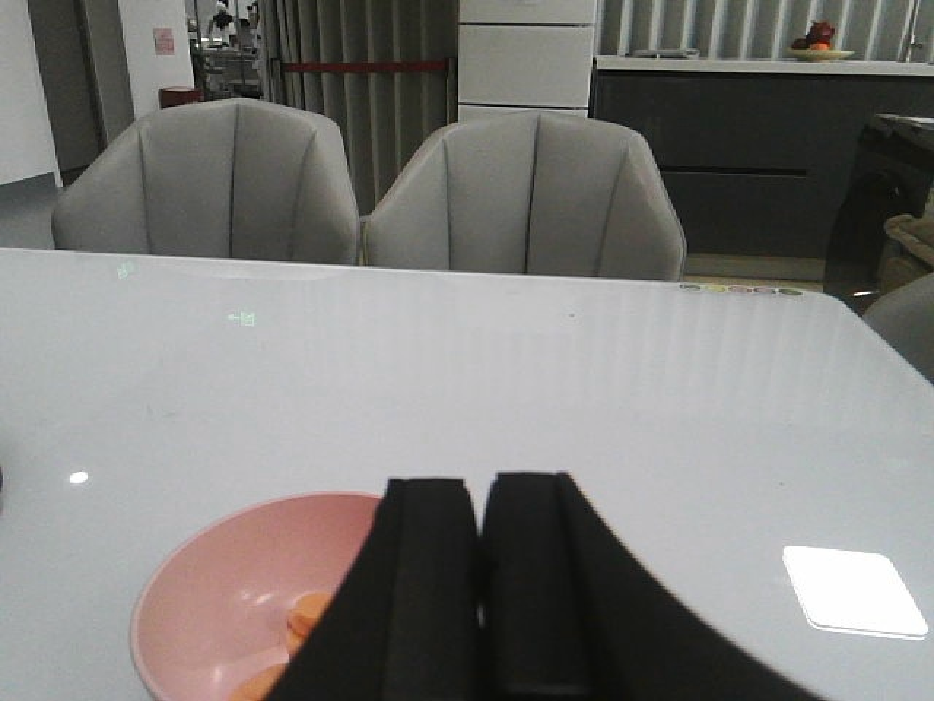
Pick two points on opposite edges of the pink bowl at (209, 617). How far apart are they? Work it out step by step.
Physical span ≈ 6.5 cm
Edge pixels: (217, 523), (285, 628)
Apparent span = sqrt((285 - 217)^2 + (628 - 523)^2) = 125 px
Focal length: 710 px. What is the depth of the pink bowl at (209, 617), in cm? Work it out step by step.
Distance = focal length * physical span / apparent span = 710 * 6.5 / 125 = 36.9 cm
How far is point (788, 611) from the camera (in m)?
0.39
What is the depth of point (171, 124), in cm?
116.0
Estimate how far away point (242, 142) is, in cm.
118.4
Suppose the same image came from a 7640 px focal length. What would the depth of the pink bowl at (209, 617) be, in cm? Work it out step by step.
Distance = focal length * physical span / apparent span = 7640 * 6.5 / 125 = 397.3 cm
